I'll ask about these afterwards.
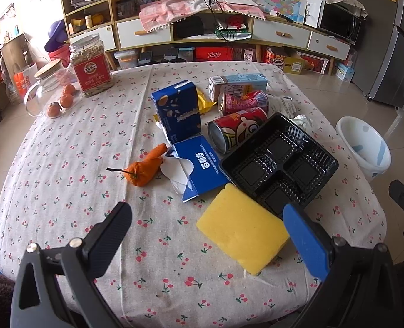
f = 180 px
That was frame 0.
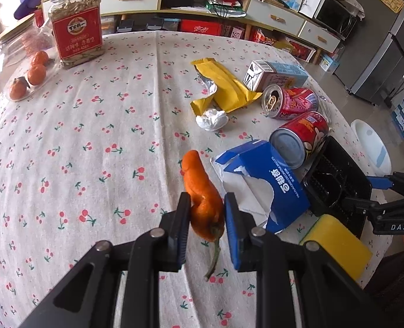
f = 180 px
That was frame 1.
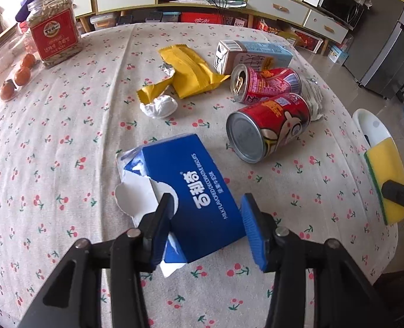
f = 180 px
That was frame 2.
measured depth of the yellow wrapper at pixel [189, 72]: 208 mm
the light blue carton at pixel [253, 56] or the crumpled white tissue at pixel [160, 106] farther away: the light blue carton
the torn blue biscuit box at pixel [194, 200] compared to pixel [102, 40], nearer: the torn blue biscuit box at pixel [194, 200]
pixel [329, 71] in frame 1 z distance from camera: 1270 mm
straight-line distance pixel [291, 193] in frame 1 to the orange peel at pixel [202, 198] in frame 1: 112 mm
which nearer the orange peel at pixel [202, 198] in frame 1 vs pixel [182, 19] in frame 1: the orange peel at pixel [202, 198] in frame 1
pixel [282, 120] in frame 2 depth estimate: 146 mm
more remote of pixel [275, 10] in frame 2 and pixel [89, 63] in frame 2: pixel [275, 10] in frame 2
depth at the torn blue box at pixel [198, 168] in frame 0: 234 mm
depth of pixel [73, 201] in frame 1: 137 mm
